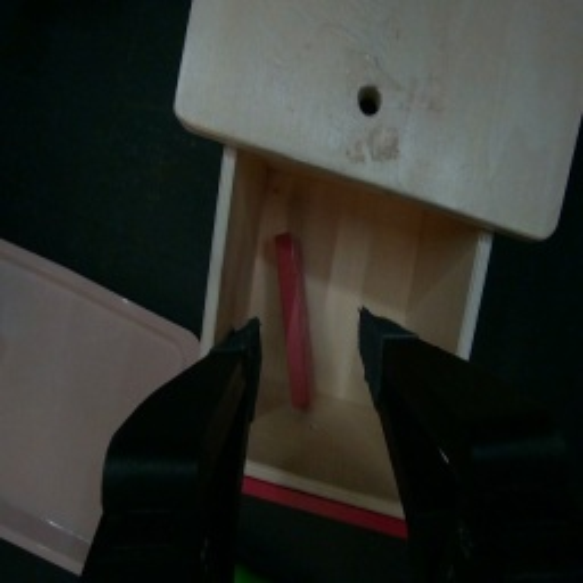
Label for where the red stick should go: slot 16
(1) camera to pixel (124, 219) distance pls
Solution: It's roughly 10 inches from the lens.
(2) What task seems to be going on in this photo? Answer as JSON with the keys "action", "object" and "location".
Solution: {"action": "pick up or put down", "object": "long red block", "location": "open wooden drawer"}
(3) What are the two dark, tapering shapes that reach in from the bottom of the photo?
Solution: They are the two black fingers of a gripper.
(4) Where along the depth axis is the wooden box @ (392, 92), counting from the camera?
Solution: I'd say 5 inches.
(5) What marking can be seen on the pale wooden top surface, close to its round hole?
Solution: There are faint reddish-brown smudges on the wood near the hole.
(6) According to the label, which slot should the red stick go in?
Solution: The red stick should go in slot 16.
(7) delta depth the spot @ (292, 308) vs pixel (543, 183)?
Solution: About 4 inches.
